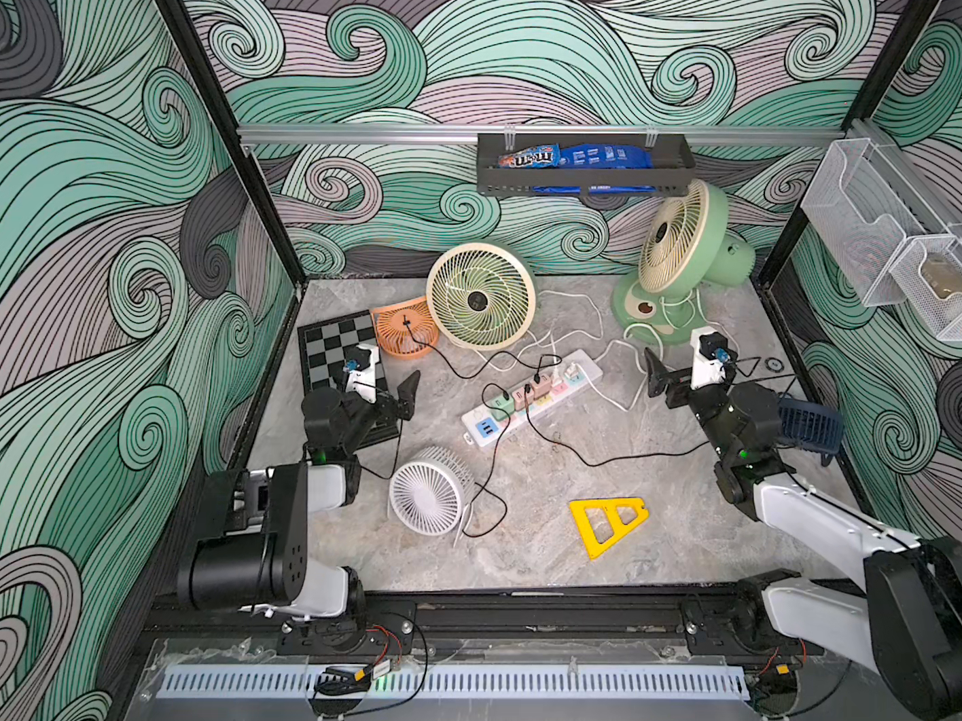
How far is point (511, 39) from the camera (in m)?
0.858
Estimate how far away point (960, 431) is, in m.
0.750
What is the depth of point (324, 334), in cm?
107.7
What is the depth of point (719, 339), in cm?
70.0
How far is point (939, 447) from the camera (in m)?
0.786
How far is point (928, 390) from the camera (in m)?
0.808
